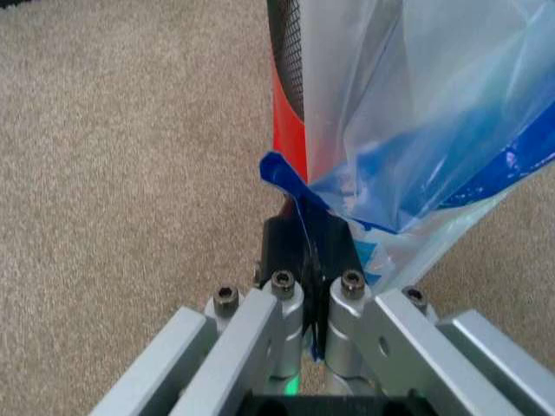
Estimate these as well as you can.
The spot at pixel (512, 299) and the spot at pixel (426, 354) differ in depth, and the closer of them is the spot at pixel (426, 354).
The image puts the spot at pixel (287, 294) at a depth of 9.0 cm.
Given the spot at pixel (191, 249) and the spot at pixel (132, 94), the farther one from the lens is the spot at pixel (132, 94).
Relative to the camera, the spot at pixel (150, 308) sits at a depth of 29.7 cm.
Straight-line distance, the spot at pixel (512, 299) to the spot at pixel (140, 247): 41.9 cm.
